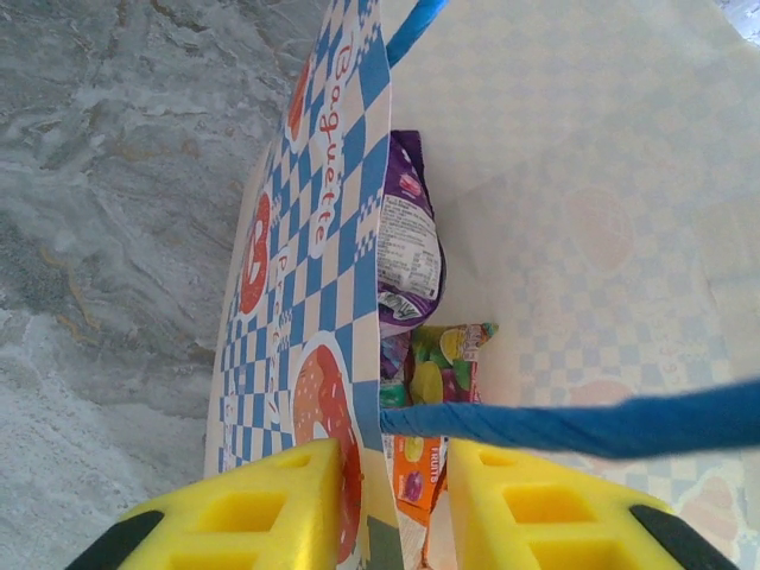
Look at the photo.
* **sideways and up-down TCP shift to the paper bag located at (589, 127):** 11 centimetres right, then 4 centimetres up
* **fingertip-to-purple packet located at (410, 254) distance:** 22 centimetres
* **jaw tips to the paper bag located at (589, 127) forward along the tool axis:** 20 centimetres
